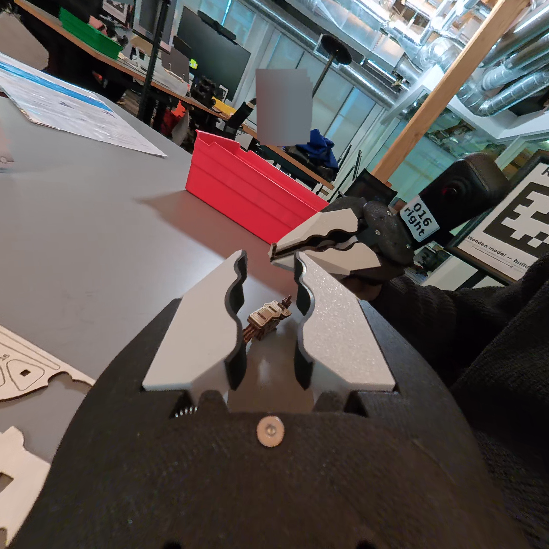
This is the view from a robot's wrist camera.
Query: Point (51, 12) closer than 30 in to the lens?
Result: No.
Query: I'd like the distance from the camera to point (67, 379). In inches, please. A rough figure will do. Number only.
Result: 5
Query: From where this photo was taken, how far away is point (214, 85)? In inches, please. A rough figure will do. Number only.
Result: 122
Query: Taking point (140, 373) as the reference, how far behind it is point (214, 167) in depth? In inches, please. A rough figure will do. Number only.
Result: 13
